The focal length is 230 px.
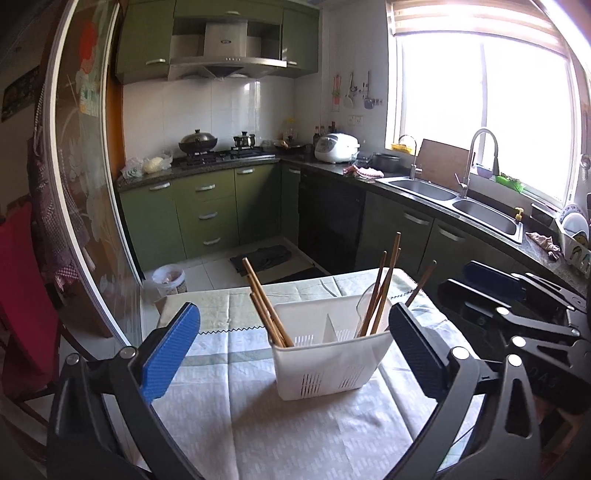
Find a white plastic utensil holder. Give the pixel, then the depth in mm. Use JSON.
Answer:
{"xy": [325, 355], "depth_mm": 213}

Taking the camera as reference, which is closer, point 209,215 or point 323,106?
point 209,215

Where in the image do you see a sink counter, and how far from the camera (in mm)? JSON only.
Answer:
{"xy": [462, 199], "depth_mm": 972}

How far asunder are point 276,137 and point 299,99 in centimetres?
49.4

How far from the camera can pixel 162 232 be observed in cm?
151.7

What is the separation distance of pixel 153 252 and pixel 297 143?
1.578 metres

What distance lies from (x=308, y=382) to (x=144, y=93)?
7.448ft

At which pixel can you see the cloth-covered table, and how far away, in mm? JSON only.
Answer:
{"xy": [281, 425], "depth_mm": 245}

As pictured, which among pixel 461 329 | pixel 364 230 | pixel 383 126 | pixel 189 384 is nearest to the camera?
pixel 189 384

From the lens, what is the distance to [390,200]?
3.331ft

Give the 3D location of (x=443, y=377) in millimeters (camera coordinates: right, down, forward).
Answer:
(54, 49, 58)

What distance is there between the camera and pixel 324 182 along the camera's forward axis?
140.7 cm

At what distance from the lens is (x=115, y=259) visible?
1007 mm

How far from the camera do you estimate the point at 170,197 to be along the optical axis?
1.441m

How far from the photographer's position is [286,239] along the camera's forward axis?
6.853 ft

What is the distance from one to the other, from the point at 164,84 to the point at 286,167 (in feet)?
4.589

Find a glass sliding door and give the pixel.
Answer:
(85, 207)

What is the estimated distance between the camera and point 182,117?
1.654 metres

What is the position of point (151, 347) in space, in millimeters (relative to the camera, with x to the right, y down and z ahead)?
(-56, 42, 70)

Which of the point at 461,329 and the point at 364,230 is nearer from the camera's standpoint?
the point at 461,329

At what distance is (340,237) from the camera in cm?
142.0
